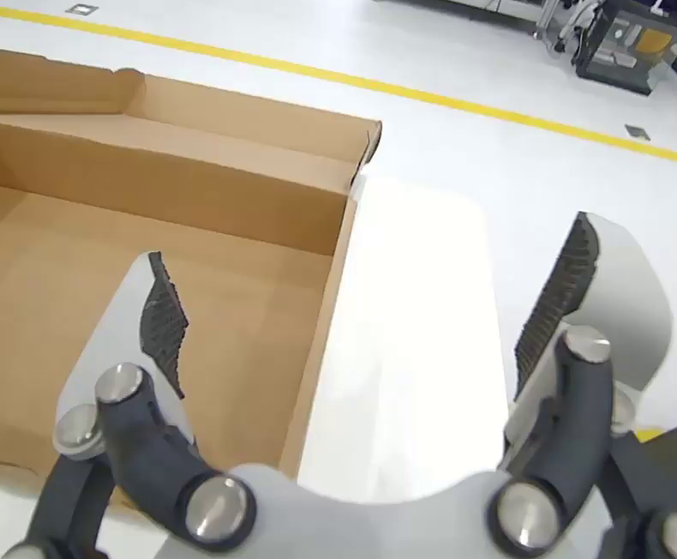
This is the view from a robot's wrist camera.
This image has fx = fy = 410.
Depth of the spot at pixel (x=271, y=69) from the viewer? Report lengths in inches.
78.1

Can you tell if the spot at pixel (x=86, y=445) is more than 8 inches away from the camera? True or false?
false

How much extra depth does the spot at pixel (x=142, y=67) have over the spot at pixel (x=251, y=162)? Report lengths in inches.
58.0

